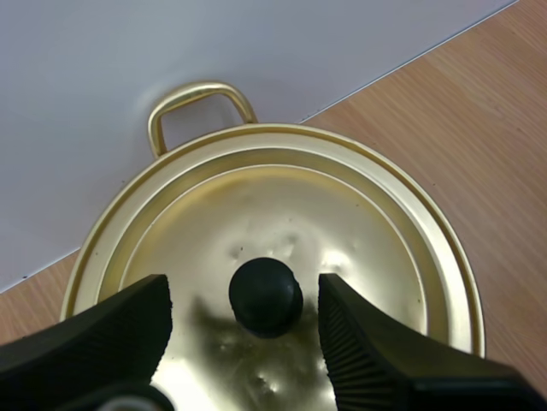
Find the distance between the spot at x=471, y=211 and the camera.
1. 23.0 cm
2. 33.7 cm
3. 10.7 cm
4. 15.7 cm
1

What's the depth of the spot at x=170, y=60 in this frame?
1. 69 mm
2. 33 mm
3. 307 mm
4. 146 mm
4

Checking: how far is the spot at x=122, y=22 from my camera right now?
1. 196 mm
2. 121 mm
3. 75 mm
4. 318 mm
2

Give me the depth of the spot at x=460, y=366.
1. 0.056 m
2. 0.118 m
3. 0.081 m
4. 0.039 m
1

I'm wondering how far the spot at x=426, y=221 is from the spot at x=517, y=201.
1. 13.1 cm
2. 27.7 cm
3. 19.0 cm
1

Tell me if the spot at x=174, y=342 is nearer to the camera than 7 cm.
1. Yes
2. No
2

